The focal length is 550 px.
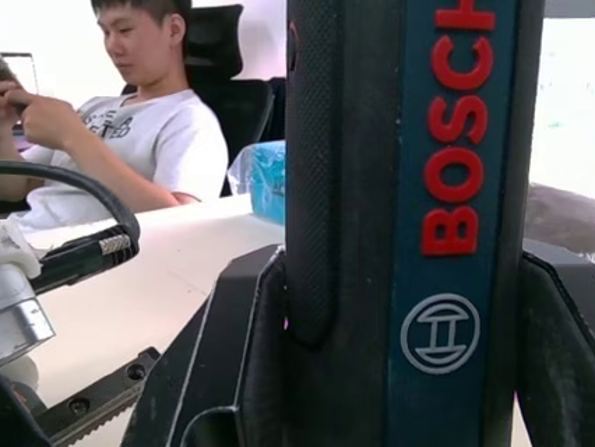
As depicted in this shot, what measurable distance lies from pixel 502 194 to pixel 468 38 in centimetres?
2.0

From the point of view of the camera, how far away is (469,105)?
0.066 metres

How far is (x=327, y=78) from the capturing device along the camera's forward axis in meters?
0.070

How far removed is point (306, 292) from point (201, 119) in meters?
1.022

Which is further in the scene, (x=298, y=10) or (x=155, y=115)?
(x=155, y=115)

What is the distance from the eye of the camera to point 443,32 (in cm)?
6.4

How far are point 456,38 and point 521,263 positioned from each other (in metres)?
0.033

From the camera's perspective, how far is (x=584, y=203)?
0.455 meters

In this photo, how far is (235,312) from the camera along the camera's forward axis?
74 mm

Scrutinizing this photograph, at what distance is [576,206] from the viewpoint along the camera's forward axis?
1.498 ft

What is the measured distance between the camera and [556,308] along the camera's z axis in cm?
6.9

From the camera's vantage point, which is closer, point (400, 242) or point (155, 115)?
point (400, 242)

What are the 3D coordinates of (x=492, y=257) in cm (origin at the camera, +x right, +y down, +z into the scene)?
(2.6, 0.5, 7.1)

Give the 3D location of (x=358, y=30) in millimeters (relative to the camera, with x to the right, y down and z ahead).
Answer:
(7, -23, 66)

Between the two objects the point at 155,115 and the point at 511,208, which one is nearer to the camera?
the point at 511,208

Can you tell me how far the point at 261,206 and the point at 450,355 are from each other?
670mm

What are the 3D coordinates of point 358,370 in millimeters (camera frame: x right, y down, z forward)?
(8, 20, 75)

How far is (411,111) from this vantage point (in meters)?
0.066

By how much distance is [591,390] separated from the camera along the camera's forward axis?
0.197 feet

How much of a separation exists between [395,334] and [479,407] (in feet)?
0.059
